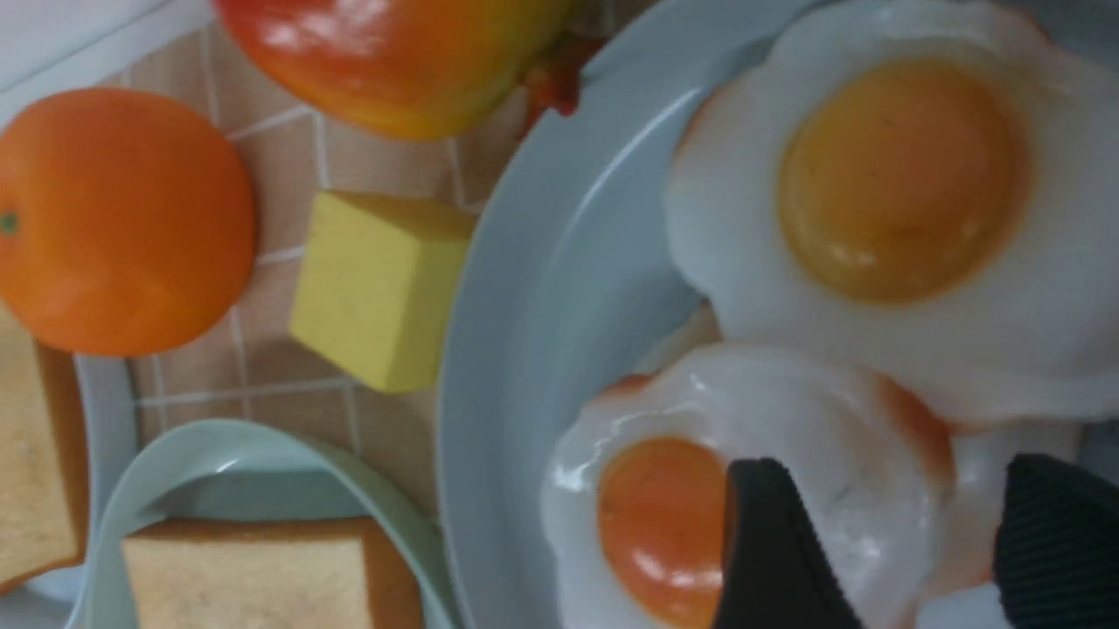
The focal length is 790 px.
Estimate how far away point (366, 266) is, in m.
0.173
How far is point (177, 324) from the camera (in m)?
0.226
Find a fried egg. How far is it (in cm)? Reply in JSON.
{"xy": [747, 403], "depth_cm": 13.9}
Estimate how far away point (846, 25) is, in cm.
13.6
